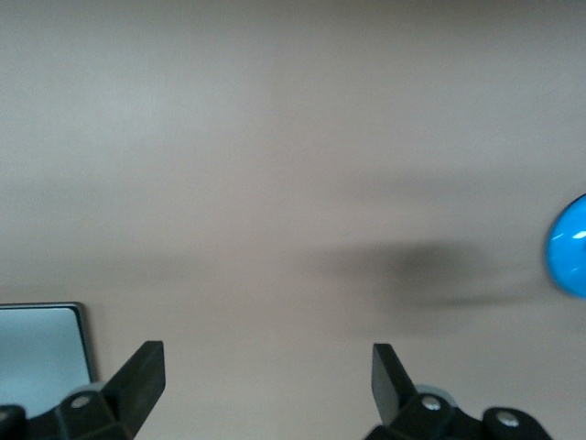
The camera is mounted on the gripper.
Question: In this picture, how far from the camera is the surface at (127, 388) (m)? Round it.
Answer: I'd estimate 0.12 meters.

Question: Give the range difference of the surface at (100, 353) relative to the surface at (559, 44). I need it in m. Round it.
Answer: Roughly 0.08 meters farther from the camera.

Question: Q: distance between the surface at (347, 193) and the surface at (100, 353) (m)? Round it.
Answer: About 0.38 meters, straight-line.

Question: Find out if the surface at (30, 349) is farther than 0.81 meters from the camera
(Y/N)
Answer: N

Question: How much distance separates the camera from the surface at (293, 373) (m)? Round it.
Answer: Somewhere near 0.46 meters.

Question: What is the true 3D distance from the surface at (559, 44) to the surface at (389, 192) (m)? Round it.
Answer: That's roughly 0.24 meters.

Question: How far are the surface at (127, 388) and the surface at (30, 349) from each other (m)? Round it.
Answer: Estimated: 0.44 meters.

Question: What is the depth value of the surface at (389, 192) (m)? Round it.
Answer: Its depth is about 0.41 meters.

